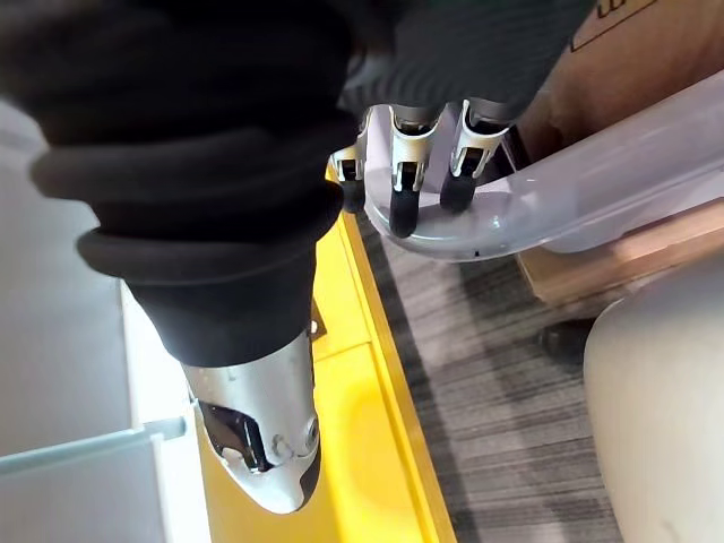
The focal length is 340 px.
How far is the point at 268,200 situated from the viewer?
0.051 metres

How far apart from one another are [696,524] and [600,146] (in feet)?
0.389

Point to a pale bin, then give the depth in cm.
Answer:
(587, 194), 12.4 cm

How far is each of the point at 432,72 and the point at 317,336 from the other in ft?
1.578

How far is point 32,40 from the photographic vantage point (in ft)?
0.110

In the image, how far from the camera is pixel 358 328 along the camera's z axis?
1.600 feet

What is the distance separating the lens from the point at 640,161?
116 millimetres

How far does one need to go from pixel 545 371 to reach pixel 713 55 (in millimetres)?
487

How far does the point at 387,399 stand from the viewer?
0.457 m

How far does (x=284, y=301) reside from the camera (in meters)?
0.064

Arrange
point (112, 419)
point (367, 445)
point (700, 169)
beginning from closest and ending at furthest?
point (700, 169), point (367, 445), point (112, 419)

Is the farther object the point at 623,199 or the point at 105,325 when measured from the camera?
the point at 105,325

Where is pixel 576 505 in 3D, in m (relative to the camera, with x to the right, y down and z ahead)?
(0.329, 0.327, 0.510)

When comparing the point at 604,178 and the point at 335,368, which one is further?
the point at 335,368

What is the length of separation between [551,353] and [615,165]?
0.500 metres

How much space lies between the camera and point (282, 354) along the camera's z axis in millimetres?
71

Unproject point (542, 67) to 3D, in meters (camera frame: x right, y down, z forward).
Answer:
(0.035, -0.040, 0.063)

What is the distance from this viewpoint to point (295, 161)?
4.9cm
